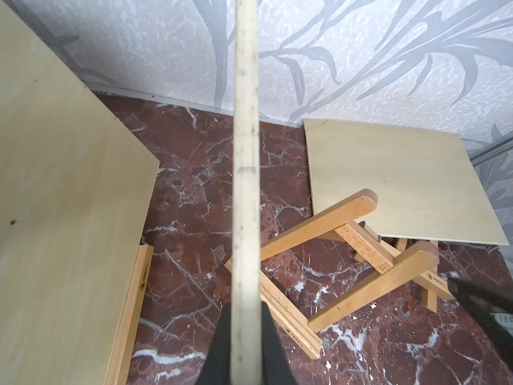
(1) Which is the more faraway one, the thin wooden board at (x=411, y=165) or the wooden easel at (x=401, y=265)? Reply in plain English.
Solution: My answer is the thin wooden board.
(2) What would the thin wooden board at (x=411, y=165) measure tip to tip? Reply in plain English.
Solution: I'd say 452 millimetres.
(3) Compute the depth of the wood strip at (x=358, y=205) in camera coordinates. Reply in plain English.
Solution: Looks like 224 millimetres.
